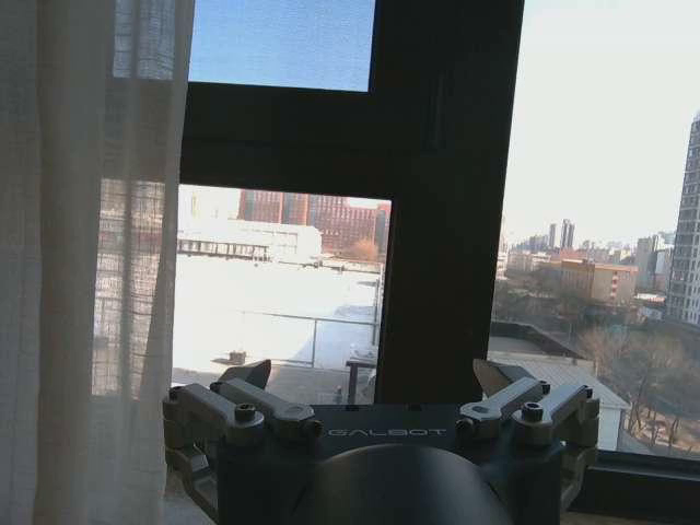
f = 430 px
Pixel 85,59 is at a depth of 50.4 cm.
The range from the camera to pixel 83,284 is 53.3 cm.
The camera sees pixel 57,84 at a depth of 49.1 cm.
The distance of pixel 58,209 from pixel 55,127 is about 9.5 cm.
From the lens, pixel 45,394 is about 52.5 cm away.
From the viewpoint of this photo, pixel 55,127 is 49.4 cm away.
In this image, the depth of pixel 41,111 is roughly 48.8 cm.
